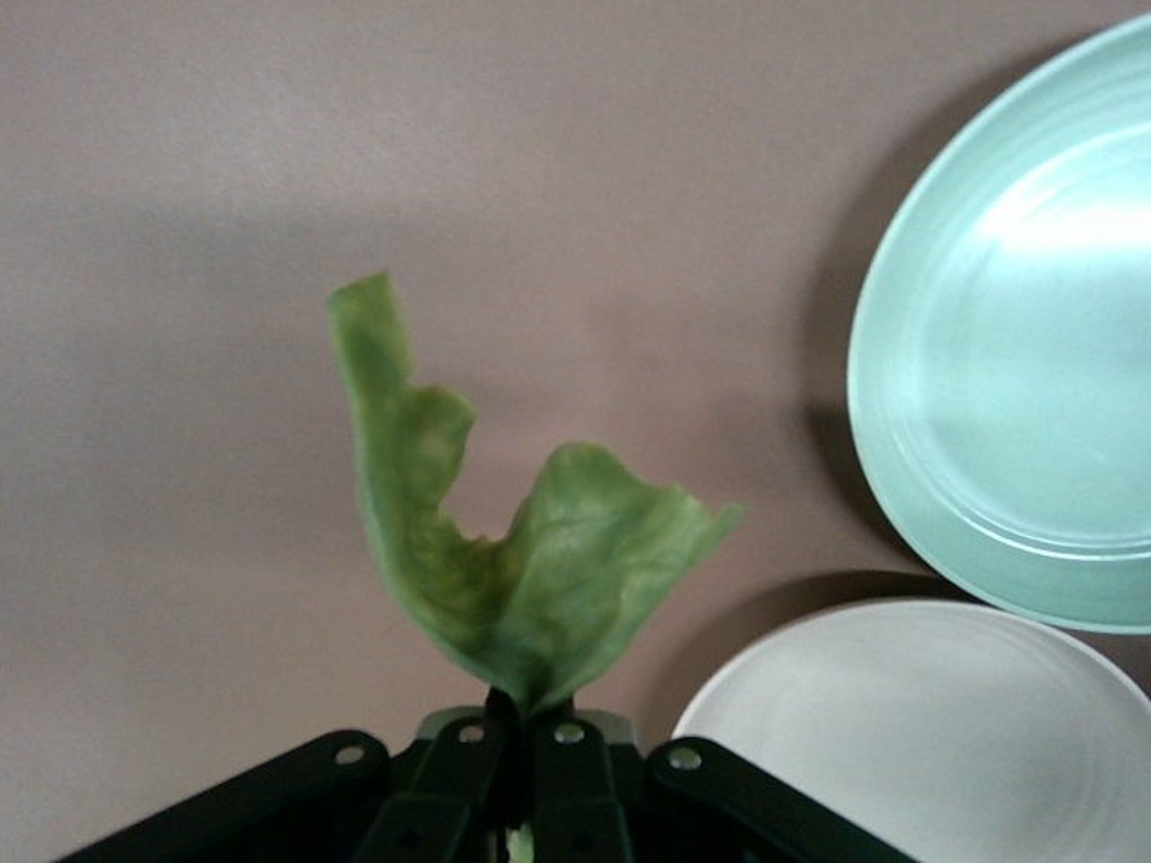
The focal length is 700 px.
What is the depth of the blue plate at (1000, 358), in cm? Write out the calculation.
True span ~ 16.9 cm
Edges: (999, 97), (999, 606)
Apparent span = 606 - 97 = 509 px
Distance = focal length * true span / apparent span = 700 * 16.9 / 509 = 23.2 cm
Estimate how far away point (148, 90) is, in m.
0.258
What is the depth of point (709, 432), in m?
0.270
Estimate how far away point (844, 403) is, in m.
0.260
